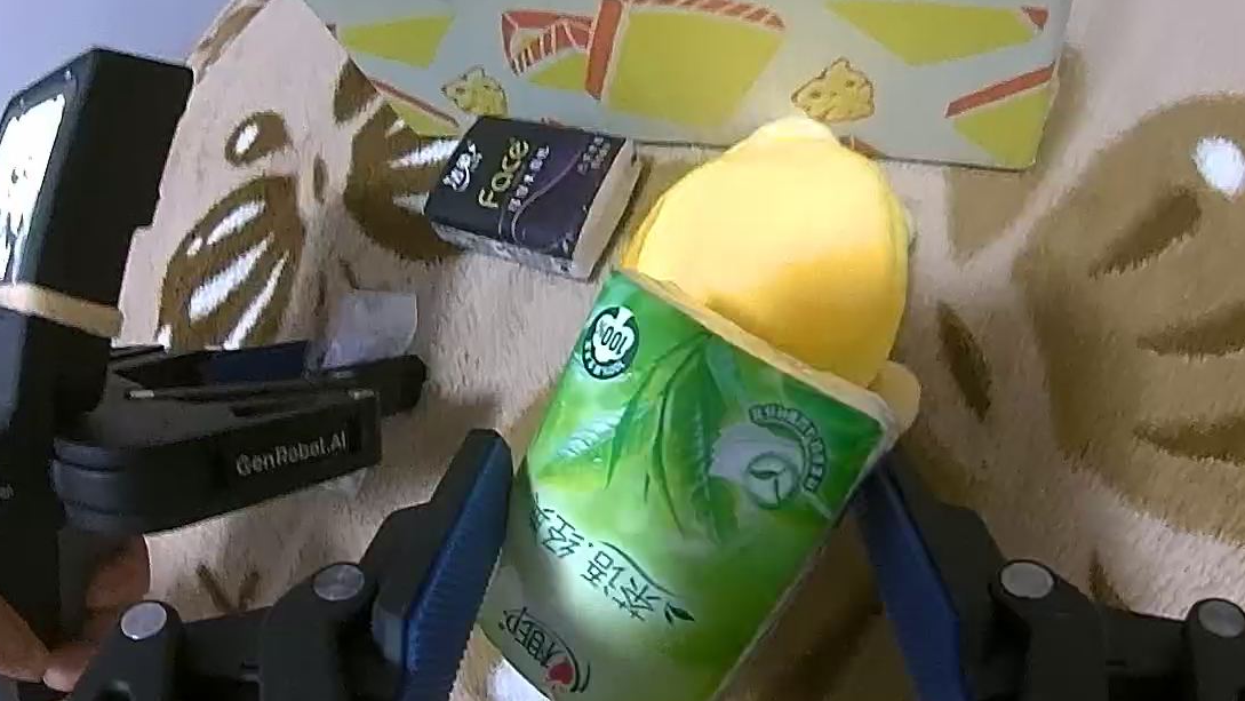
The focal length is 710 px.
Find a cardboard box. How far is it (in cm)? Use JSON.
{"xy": [685, 7], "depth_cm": 18.0}
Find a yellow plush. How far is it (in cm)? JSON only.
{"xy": [787, 248], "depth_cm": 17.0}
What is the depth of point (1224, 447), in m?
0.15
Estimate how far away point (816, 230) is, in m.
0.17
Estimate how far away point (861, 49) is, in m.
0.18
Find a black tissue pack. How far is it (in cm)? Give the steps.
Position in the image: (529, 189)
Opposite edges: (513, 260), (550, 126)
Apparent size = √((550 − 513)² + (260 − 126)²) = 139 px
Actual size ≈ 4.7 cm
Depth = focal length × actual size / apparent size = 710 × 4.7 / 139 = 24.0 cm
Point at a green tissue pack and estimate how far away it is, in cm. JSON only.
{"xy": [685, 511], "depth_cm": 9.5}
